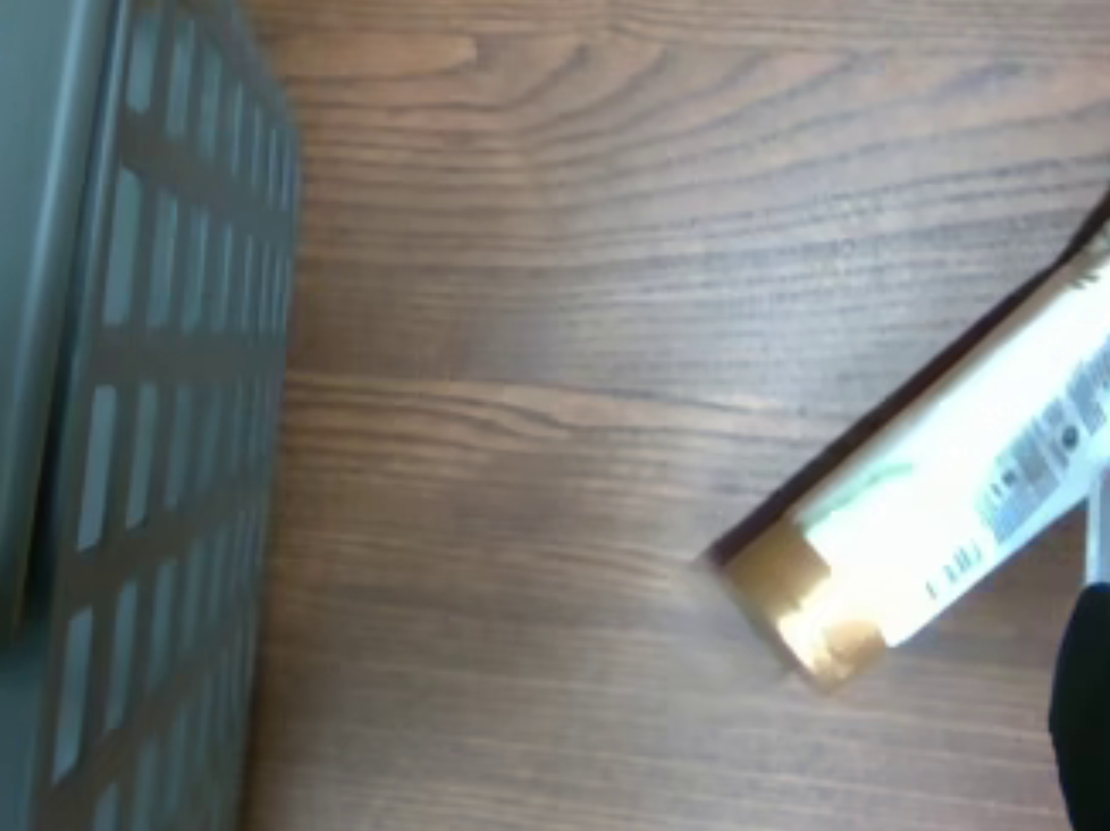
For the gold cap seen at (x=795, y=594), is its width over 6 cm?
Answer:
No
